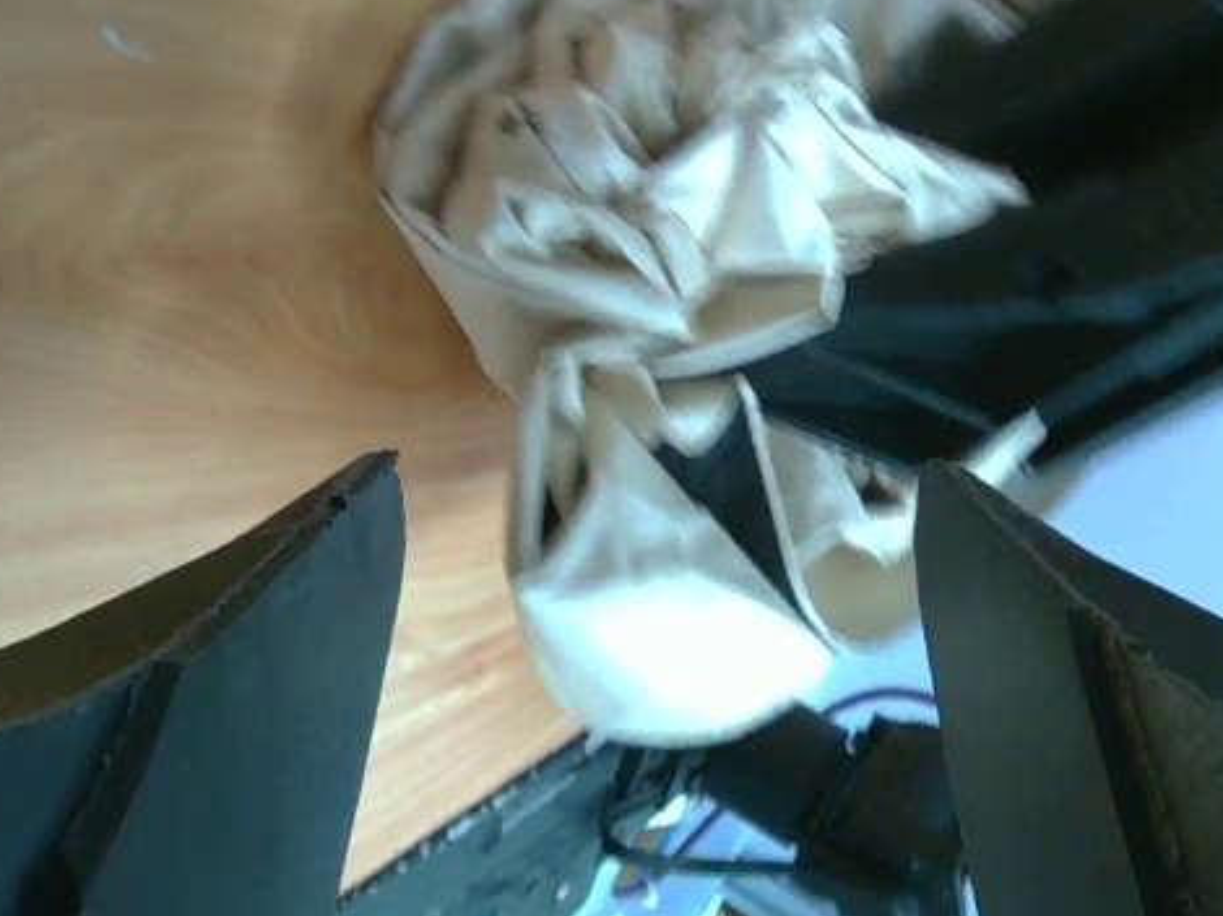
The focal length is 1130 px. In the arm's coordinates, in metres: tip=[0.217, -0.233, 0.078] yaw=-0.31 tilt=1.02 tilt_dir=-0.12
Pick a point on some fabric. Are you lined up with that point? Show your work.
Fabric: pixel (651, 175)
Going straight down, the gripper lands at: (532, 416)
Gap right in the image: about 0.036 m
Gap up in the image: about 0.020 m
Image right, in the arm's axes = (cos(yaw), sin(yaw)) = (cos(-0.31), sin(-0.31)) = (0.952, -0.305)
Image up, in the arm's axes = (-sin(yaw), cos(yaw)) = (0.305, 0.952)
Move = gap right * image right + gap up * image up = 0.036 * (0.952, -0.305) + 0.020 * (0.305, 0.952) = (0.040, 0.008) m
New position = tip + move = (0.217, -0.233) + (0.040, 0.008) = (0.257, -0.225) m
Length of the move = sqrt(0.040^2 + 0.008^2) = 0.041 m
Lined up (within 0.02 m)? 0.041 >= 0.02, so no
